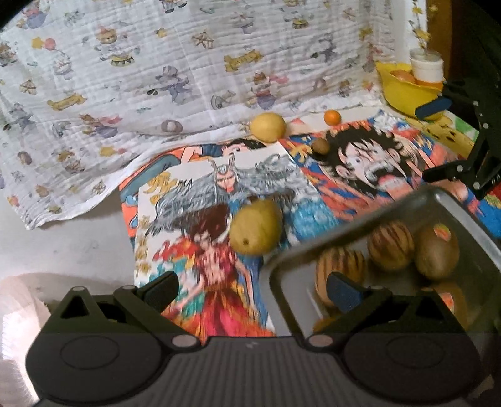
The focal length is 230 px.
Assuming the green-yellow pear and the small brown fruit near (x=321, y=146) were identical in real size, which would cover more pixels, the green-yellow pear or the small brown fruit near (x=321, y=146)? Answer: the green-yellow pear
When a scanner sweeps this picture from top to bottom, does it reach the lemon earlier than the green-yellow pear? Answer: yes
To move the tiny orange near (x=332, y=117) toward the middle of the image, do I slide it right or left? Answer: left
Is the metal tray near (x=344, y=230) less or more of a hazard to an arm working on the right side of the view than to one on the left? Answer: more
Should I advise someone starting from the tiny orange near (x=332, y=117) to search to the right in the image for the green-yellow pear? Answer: no
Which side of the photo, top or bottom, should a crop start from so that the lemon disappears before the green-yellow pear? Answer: top
